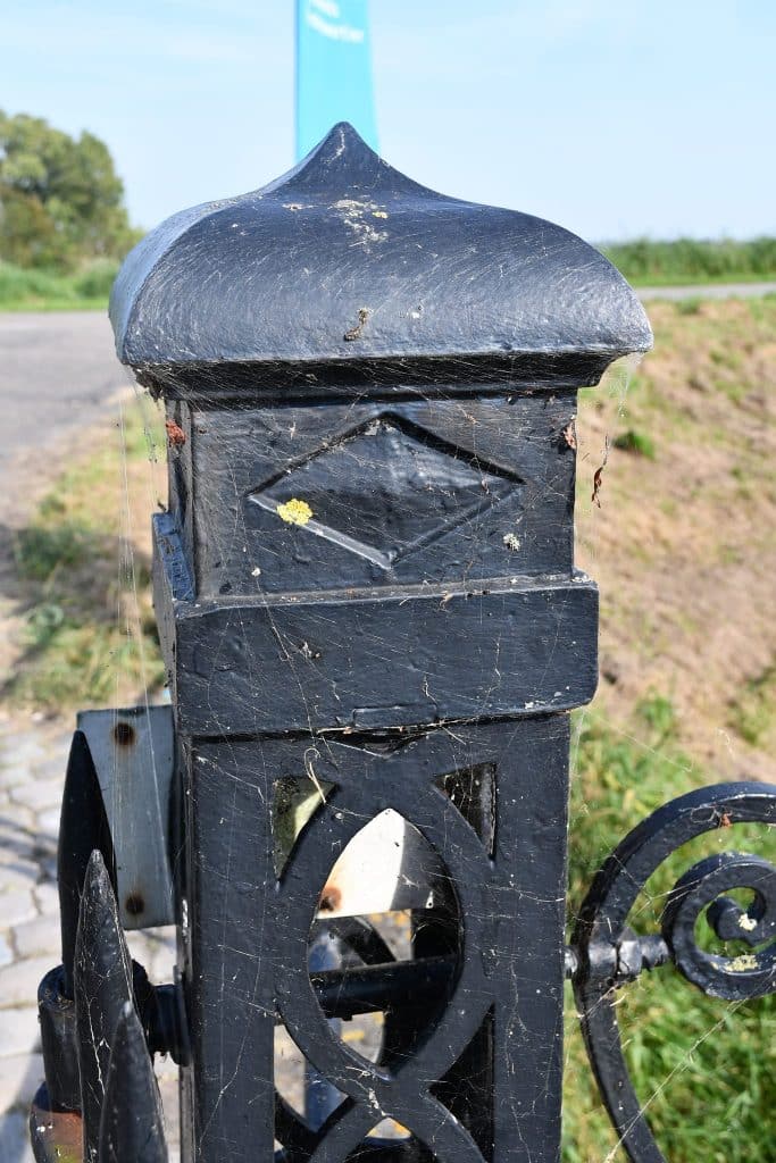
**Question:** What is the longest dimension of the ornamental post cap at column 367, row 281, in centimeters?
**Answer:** 18.4 cm.

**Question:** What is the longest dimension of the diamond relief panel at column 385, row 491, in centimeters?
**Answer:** 9.8 cm.

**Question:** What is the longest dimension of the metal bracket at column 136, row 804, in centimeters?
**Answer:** 10.0 cm.

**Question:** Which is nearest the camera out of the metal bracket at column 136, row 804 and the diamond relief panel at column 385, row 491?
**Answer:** The diamond relief panel.

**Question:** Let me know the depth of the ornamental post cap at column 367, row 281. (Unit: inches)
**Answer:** 23.7 in.

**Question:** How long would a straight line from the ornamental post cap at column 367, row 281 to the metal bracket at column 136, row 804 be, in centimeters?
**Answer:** 30.0 cm.

